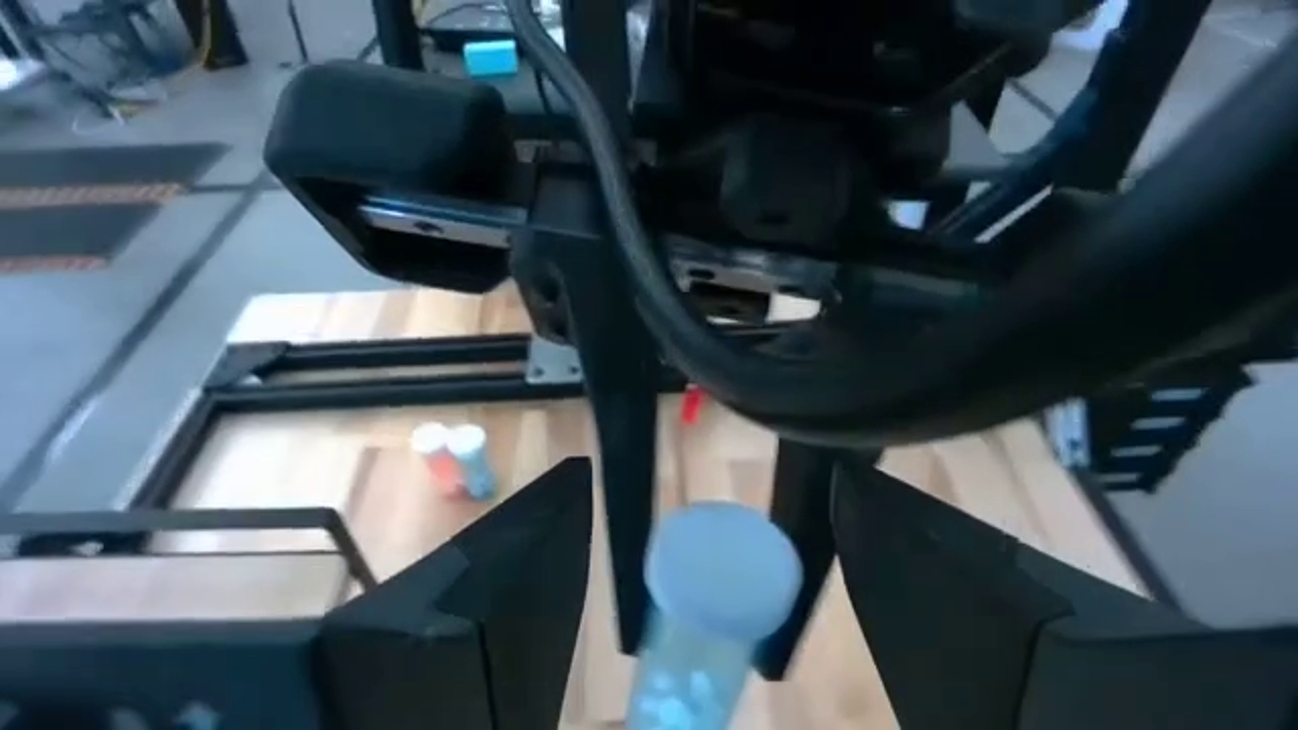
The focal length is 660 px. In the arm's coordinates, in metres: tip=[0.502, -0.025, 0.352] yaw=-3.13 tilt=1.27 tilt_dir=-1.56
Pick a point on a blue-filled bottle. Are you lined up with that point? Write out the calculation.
Blue-filled bottle: at (723, 568)
Where the gripper would land, going straight down: (712, 533)
Offset right in the image: about 0.001 m
Offset up in the image: about -0.007 m
Image right, in the arm's axes = (cos(yaw), sin(yaw)) = (cos(-3.13), sin(-3.13)) = (-1.000, -0.012)
Image up, in the arm's axes = (-sin(yaw), cos(yaw)) = (0.012, -1.000)
Move = offset right * image right + offset up * image up = 0.001 * (-1.000, -0.012) + (-0.007) * (0.012, -1.000) = (-0.001, 0.007) m
New position = tip + move = (0.502, -0.025) + (-0.001, 0.007) = (0.501, -0.018) m
Distance to move = sqrt((-0.001)^2 + 0.007^2) = 0.007 m
Lined up (within 0.02 m)? 0.007 < 0.02, so yes
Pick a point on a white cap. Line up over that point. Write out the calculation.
White cap: at (430, 434)
Where the gripper would land, going straight down: (712, 533)
Offset right in the image: about -0.180 m
Offset up in the image: about 0.281 m
Image right, in the arm's axes = (cos(yaw), sin(yaw)) = (cos(-3.13), sin(-3.13)) = (-1.000, -0.012)
Image up, in the arm's axes = (-sin(yaw), cos(yaw)) = (0.012, -1.000)
Move = offset right * image right + offset up * image up = -0.180 * (-1.000, -0.012) + 0.281 * (0.012, -1.000) = (0.183, -0.279) m
New position = tip + move = (0.502, -0.025) + (0.183, -0.279) = (0.685, -0.304) m
Distance to move = sqrt(0.183^2 + (-0.279)^2) = 0.334 m
Lined up already (within 0.02 m)? 0.334 >= 0.02, so no
